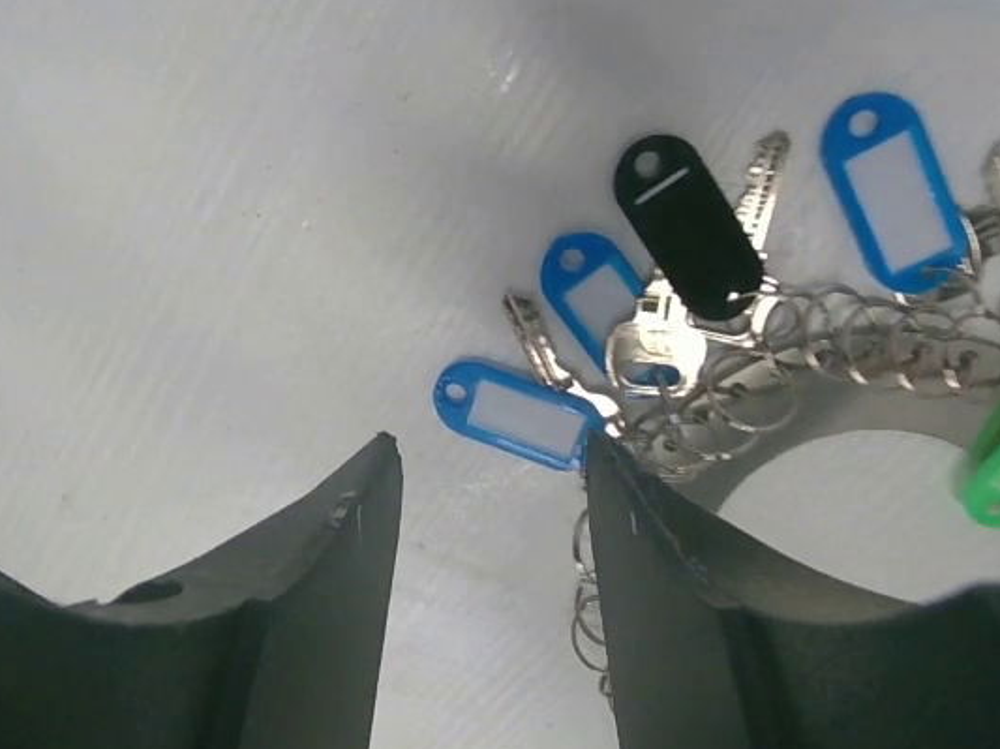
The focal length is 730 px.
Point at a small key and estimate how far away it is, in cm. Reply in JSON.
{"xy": [657, 336], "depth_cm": 18.8}
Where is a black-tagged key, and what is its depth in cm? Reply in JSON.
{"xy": [666, 190], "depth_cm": 17.4}
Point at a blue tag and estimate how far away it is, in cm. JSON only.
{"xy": [878, 156], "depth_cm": 16.7}
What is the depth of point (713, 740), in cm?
6.5
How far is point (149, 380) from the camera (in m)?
0.21
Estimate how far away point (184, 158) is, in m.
0.19
